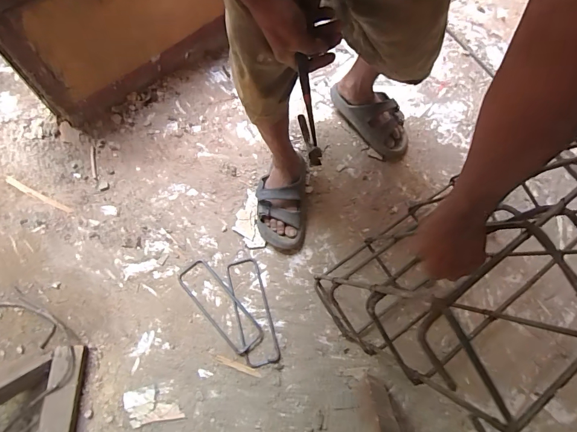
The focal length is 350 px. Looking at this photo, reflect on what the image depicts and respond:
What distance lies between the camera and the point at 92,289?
2.748 feet

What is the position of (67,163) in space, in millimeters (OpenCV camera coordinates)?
(-613, -145, 971)

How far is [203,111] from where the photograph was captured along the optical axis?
105.3cm

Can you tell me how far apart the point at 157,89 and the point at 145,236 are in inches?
18.46

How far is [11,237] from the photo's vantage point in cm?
87.9

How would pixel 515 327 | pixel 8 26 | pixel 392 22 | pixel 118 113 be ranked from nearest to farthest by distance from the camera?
pixel 392 22 → pixel 8 26 → pixel 515 327 → pixel 118 113

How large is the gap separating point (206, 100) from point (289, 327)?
2.329 ft

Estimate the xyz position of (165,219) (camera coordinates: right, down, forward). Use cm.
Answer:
(-32.1, 0.9, 91.2)

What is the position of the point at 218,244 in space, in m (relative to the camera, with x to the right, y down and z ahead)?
(-0.176, 0.072, 0.885)

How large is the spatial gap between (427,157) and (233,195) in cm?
56.2

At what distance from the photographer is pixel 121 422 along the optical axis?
0.723 meters

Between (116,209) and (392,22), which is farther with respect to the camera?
(116,209)

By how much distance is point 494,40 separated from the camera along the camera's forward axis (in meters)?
1.174

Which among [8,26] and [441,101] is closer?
[8,26]

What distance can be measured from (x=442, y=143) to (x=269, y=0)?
2.519 ft

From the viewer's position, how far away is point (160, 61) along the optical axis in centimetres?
103.3

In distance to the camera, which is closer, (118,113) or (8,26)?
(8,26)

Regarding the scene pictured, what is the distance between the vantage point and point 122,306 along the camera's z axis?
0.821 metres

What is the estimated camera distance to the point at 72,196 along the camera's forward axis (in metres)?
0.935

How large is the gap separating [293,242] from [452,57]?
837mm

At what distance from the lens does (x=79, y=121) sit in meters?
0.990

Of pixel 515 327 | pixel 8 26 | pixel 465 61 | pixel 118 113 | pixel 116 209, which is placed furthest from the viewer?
pixel 465 61

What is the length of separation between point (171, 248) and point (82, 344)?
0.278 metres
